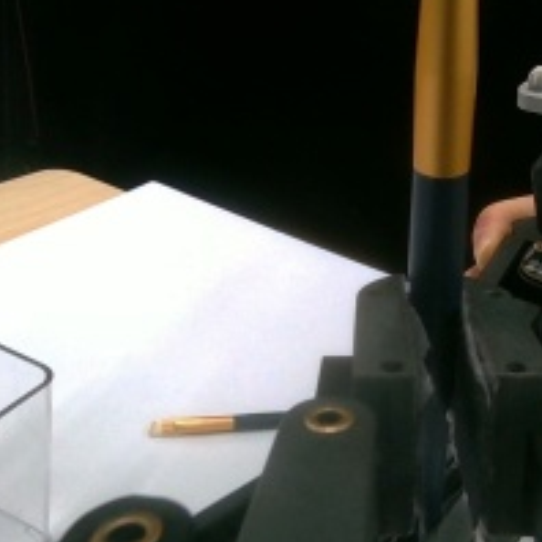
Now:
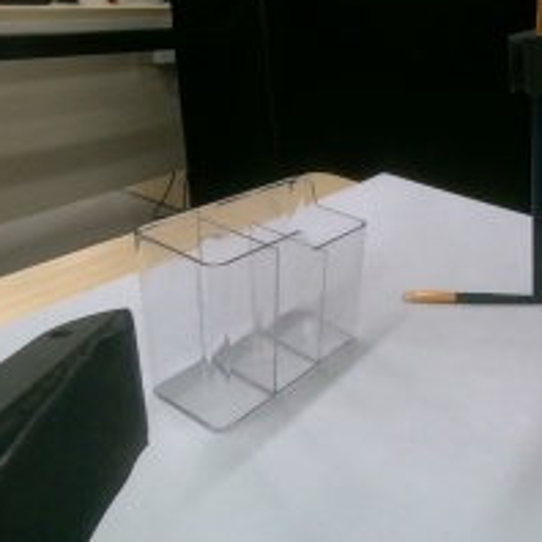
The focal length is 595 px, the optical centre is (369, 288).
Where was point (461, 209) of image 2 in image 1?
[257, 247]
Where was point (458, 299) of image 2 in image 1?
[240, 425]
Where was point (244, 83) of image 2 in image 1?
out of view
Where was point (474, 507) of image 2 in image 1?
out of view
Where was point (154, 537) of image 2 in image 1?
out of view
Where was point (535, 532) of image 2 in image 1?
out of view
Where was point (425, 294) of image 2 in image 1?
[186, 423]
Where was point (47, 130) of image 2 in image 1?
out of view
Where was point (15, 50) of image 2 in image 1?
out of view
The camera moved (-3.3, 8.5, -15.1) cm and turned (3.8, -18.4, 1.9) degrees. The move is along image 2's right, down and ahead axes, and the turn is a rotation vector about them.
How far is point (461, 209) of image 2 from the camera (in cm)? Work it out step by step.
In image 1: (257, 247)
Lens distortion: small
With the camera's turn undone = (257, 247) rotated by (-3.8, 18.4, -1.9) degrees = (449, 288)
Shift in y = 288 - 209 = 79 px
Pixels from centre = 288 - 288 = 0 px
Depth = (focal length * move down - pixels from centre * move ahead) / shift = (595 * 8.5 - 0 * (-15.1)) / 79 = (5057.5 - 0) / 79 = 5057.5 / 79 = 64.0 cm
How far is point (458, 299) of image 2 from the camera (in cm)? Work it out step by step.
In image 1: (240, 425)
Lens distortion: small
With the camera's turn undone = (240, 425) rotated by (-3.8, 18.4, -1.9) degrees = (438, 466)
Shift in y = 466 - 299 = 167 px
Pixels from centre = 466 - 288 = 178 px
Depth = (focal length * move down - pixels from centre * move ahead) / shift = (595 * 8.5 - 178 * (-15.1)) / 167 = (5057.5 - (-2687.8)) / 167 = 7745.3 / 167 = 46.4 cm
